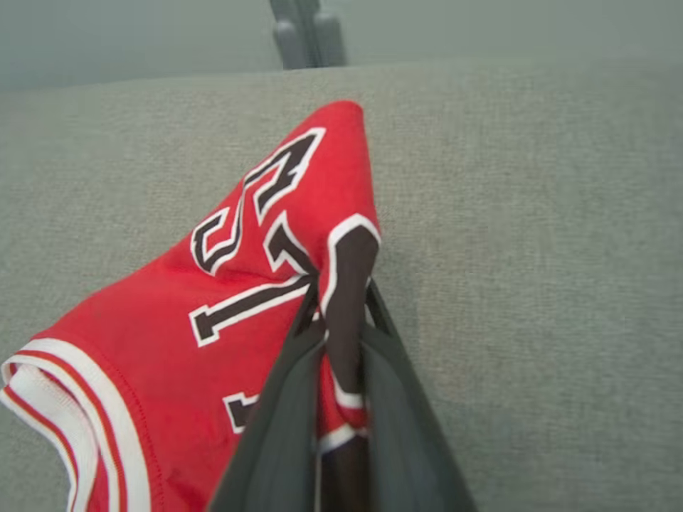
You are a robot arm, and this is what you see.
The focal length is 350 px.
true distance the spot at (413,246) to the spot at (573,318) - 85 mm.
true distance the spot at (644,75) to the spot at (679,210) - 107 mm.
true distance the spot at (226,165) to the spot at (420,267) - 145 mm.
